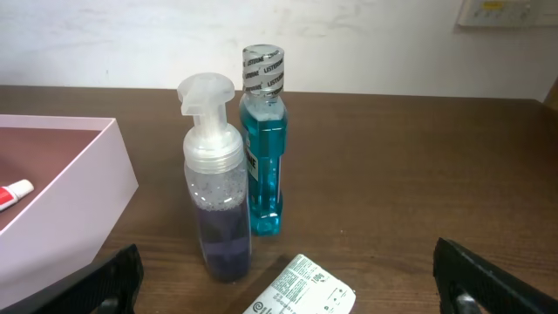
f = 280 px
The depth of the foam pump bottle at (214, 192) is 18.8 centimeters.
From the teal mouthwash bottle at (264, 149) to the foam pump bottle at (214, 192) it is 5.5 centimeters.
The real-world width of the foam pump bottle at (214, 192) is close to 4.2 centimeters.
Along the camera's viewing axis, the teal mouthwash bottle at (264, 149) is 22.2 centimeters out.
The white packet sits 20.9 centimeters from the camera.
